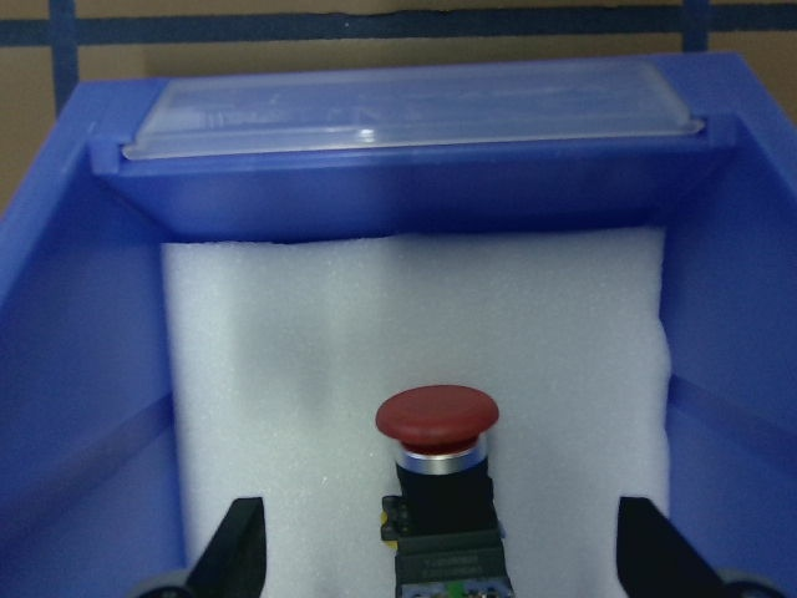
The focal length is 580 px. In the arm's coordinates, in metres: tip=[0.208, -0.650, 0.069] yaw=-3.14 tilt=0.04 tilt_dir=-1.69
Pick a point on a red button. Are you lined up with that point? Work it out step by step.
Red button: pixel (436, 420)
Where the gripper would land: (443, 490)
Error right in the picture ~ -0.002 m
Error up in the picture ~ 0.022 m
Picture right, in the arm's axes = (cos(yaw), sin(yaw)) = (cos(-3.14), sin(-3.14)) = (-1.000, -0.002)
Picture up, in the arm's axes = (-sin(yaw), cos(yaw)) = (0.002, -1.000)
Move = error right * picture right + error up * picture up = -0.002 * (-1.000, -0.002) + 0.022 * (0.002, -1.000) = (0.002, -0.022) m
New position = tip + move = (0.208, -0.650) + (0.002, -0.022) = (0.210, -0.672) m
Length of the move = sqrt(0.002**2 + (-0.022)**2) = 0.022 m
Lined up (within 0.02 m)? 0.022 >= 0.02, so no
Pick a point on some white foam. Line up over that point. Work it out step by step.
White foam: pixel (294, 336)
Where the gripper would land: (443, 490)
Error right in the picture ~ -0.049 m
Error up in the picture ~ 0.043 m
Picture right, in the arm's axes = (cos(yaw), sin(yaw)) = (cos(-3.14), sin(-3.14)) = (-1.000, -0.002)
Picture up, in the arm's axes = (-sin(yaw), cos(yaw)) = (0.002, -1.000)
Move = error right * picture right + error up * picture up = -0.049 * (-1.000, -0.002) + 0.043 * (0.002, -1.000) = (0.049, -0.043) m
New position = tip + move = (0.208, -0.650) + (0.049, -0.043) = (0.257, -0.693) m
Length of the move = sqrt(0.049**2 + (-0.043)**2) = 0.065 m
Lined up before moving (within 0.02 m)? 0.065 >= 0.02, so no
